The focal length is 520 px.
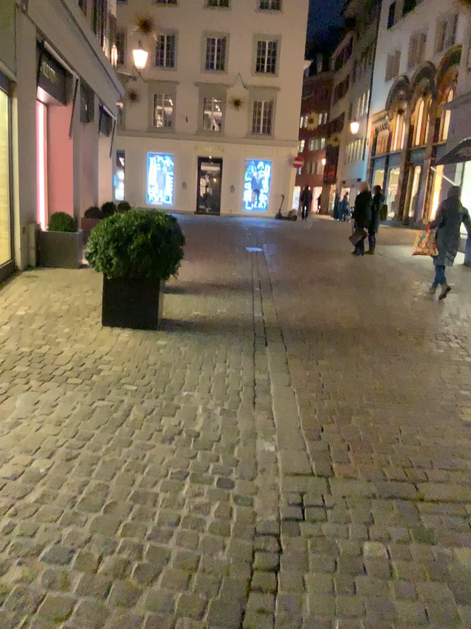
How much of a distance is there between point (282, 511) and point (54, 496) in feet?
3.11

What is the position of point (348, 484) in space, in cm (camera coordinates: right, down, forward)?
(53, 83, 245)

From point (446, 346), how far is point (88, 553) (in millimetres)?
3822

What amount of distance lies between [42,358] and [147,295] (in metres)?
1.19

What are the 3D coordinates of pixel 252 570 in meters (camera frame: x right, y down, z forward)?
(0.06, 0.93, 1.87)

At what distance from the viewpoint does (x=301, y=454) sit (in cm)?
271

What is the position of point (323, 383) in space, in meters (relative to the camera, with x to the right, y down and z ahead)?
(0.64, 0.54, 3.74)

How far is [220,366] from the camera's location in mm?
3969

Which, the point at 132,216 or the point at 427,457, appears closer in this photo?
the point at 427,457

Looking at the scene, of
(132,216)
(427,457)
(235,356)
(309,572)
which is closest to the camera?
(309,572)

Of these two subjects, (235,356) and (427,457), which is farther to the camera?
(235,356)

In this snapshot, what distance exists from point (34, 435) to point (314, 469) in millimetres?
1397

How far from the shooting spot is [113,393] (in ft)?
10.6

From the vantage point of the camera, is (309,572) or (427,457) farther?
(427,457)

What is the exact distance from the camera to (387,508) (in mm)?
2271

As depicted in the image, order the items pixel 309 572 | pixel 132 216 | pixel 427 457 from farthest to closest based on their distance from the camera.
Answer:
pixel 132 216, pixel 427 457, pixel 309 572

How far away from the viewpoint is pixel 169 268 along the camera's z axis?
15.5 ft

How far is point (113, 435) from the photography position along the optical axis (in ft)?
8.85

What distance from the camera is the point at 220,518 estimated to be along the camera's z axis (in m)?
2.13

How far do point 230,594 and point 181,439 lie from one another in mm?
1067

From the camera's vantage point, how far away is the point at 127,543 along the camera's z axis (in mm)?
1913

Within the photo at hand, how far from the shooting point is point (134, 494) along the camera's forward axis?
87.1 inches

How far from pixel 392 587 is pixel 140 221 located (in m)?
3.43
